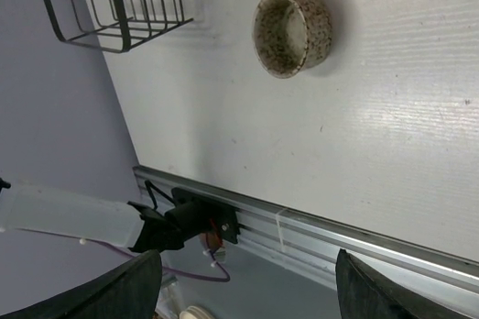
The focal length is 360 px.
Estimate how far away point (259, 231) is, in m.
0.553
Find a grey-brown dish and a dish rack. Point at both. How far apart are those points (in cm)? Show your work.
Grey-brown dish: at (292, 28), depth ≈ 35.1 cm
Dish rack: at (109, 21), depth ≈ 64.9 cm
Gap in the image plane ≈ 35.0 cm
Depth gap = 64.9 - 35.1 = 29.8 cm
Straight-line distance = sqrt(gap in the image plane^2 + depth gap^2) = sqrt(35.0^2 + 29.8^2) = 46.0 cm
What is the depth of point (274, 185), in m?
0.486
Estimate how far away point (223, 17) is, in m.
0.425
